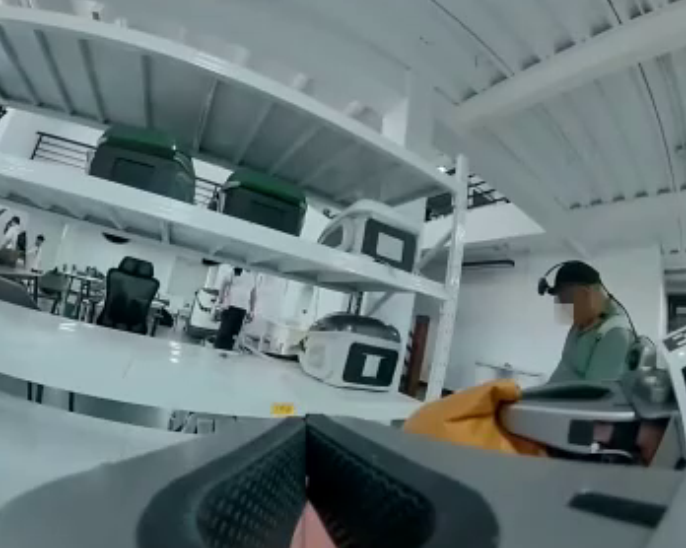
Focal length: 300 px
- the surface at (x=450, y=87) depth (from camera): 1.773m
- farther from lens, the surface at (x=332, y=332) or the surface at (x=511, y=81): the surface at (x=511, y=81)
- the surface at (x=227, y=188) depth from viewpoint: 0.849m
- the surface at (x=432, y=174) camera distance: 1.034m
- range the surface at (x=511, y=81) to the surface at (x=432, y=174): 1.196m
